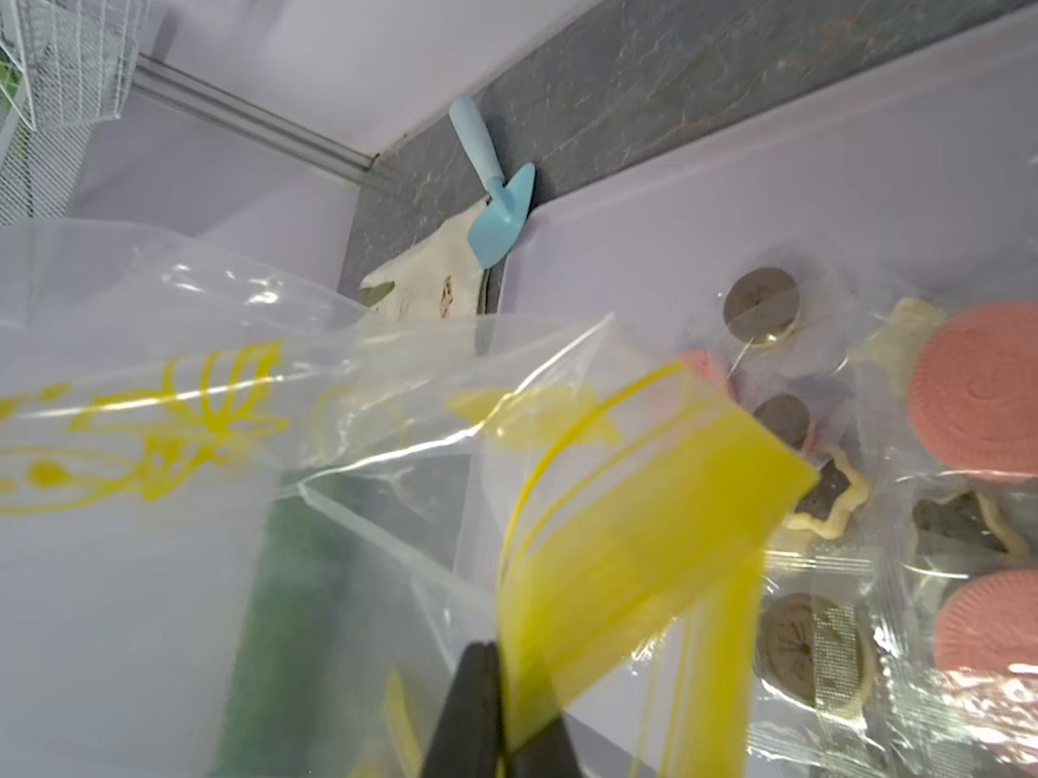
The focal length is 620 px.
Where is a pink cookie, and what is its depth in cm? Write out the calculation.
Pixel: (1005, 395)
Endpoints: (1009, 302), (1009, 475)
Span in pixels = 475 - 302 = 173 px
Real span ~ 4.5 cm
Depth = focal length * real span / span in pixels = 620 * 4.5 / 173 = 16.1 cm
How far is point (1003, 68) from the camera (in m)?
0.210
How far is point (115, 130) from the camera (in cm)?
71.5
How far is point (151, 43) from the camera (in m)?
0.683
